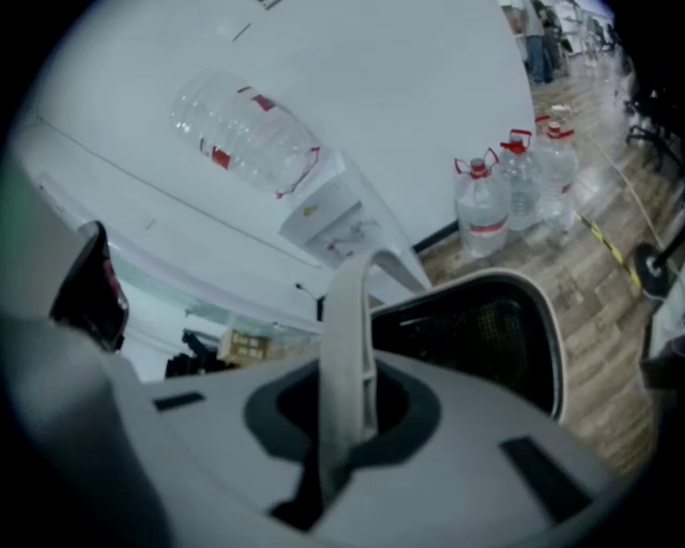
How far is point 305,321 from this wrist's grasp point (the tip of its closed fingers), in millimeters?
1172

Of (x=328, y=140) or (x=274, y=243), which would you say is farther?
(x=274, y=243)

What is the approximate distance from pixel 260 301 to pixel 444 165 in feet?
4.113

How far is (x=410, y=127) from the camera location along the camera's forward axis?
464mm

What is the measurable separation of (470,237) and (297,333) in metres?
1.392

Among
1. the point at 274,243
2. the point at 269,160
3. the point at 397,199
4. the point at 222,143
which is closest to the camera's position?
the point at 222,143

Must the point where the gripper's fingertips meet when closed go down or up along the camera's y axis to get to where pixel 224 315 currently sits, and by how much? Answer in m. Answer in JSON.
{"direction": "down", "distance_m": 0.260}

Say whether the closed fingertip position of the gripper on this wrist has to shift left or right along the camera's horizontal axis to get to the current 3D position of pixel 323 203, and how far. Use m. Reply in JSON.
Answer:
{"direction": "left", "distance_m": 0.052}

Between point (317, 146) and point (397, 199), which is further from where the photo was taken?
point (397, 199)

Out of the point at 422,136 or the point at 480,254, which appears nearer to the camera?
the point at 422,136

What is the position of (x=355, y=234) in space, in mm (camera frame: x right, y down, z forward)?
(34, -117, 512)

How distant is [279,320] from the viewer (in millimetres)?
1034

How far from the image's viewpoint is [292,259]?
3.119 ft

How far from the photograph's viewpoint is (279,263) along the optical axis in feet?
3.169

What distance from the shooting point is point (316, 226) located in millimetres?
474

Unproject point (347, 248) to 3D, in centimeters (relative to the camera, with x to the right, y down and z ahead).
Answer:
(0.7, -7.8, 55.8)

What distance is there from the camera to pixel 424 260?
3.200 ft

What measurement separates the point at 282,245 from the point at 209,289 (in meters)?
0.487

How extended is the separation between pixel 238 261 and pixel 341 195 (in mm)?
854

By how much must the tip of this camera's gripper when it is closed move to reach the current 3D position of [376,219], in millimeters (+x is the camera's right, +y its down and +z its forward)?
(100, -208, 366)

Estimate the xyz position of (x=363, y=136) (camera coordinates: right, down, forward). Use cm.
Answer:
(6.6, -49.5, 49.1)

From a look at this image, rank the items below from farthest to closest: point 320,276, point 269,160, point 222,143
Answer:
point 320,276, point 269,160, point 222,143

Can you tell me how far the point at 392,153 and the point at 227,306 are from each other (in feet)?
3.670

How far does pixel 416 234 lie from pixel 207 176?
1096mm

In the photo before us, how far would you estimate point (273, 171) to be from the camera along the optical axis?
17.39 inches

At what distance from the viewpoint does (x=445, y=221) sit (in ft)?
2.673

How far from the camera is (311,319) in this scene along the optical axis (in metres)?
1.241
